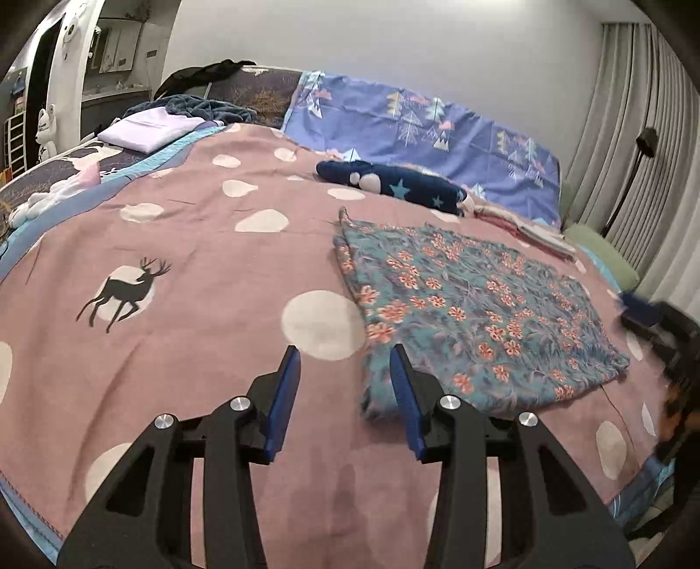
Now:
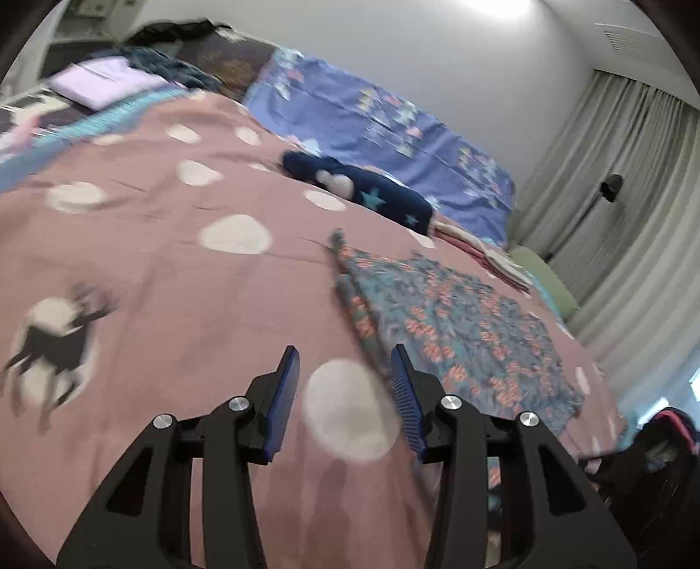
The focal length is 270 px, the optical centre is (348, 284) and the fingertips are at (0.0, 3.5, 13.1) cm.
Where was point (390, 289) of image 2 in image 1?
[382, 242]
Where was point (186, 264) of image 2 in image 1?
[221, 242]
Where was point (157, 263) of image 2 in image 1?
[200, 244]
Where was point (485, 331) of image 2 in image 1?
[493, 282]
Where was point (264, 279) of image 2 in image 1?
[279, 245]
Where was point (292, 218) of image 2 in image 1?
[309, 207]
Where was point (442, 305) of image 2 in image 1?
[443, 259]
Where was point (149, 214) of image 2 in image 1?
[196, 218]
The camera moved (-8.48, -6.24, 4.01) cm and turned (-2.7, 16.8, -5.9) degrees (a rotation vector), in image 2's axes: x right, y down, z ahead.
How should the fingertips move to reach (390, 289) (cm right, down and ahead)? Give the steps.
Match in image 1: (382, 242)
Lens distortion: small
With the camera's turn undone = (382, 242) rotated by (2.7, -16.8, 5.9) degrees = (307, 228)
Disparity in x = 307 − 390 = -83 px
Pixels from centre = 307 − 348 = -41 px
Depth = (focal length × move right − pixels from centre × move ahead) / disparity = (270 × (-8.48) − (-41) × 4.01) / (-83) = (-2289.6 − (-164.41)) / (-83) = -2125.19 / (-83) = 25.6 cm
Right of the camera = (x − centre x) × depth / focal length = (390 − 348) × 25.6 / 270 = 4.0 cm
Down from the camera = (y − centre y) × depth / focal length = (289 − 284) × 25.6 / 270 = 0.5 cm
Offset = (right, down, depth) − fingertips = (4.0, 0.5, 25.6) − (0.0, 3.5, 13.1) = (4.0, -3.0, 12.5) cm
Would closing now pinch that exact spot? no
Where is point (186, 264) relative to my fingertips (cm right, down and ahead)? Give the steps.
Match in image 1: (221, 242)
Lens distortion: large, but it has little effect on this depth
With the camera's turn undone = (221, 242) rotated by (2.7, -16.8, 5.9) degrees = (110, 198)
Disparity in x = 110 − 186 = -76 px
Pixels from centre = 110 − 348 = -238 px
Depth = (focal length × move right − pixels from centre × move ahead) / disparity = (270 × (-8.48) − (-238) × 4.01) / (-76) = (-2289.6 − (-954.38)) / (-76) = -1335.22 / (-76) = 17.6 cm
Right of the camera ≈ -12.2 cm
Down from the camera ≈ -1.5 cm
Offset = (right, down, depth) − fingertips = (-12.2, -1.5, 17.6) − (0.0, 3.5, 13.1) = (-12.2, -5.0, 4.5) cm
Would closing now pinch that exact spot? no
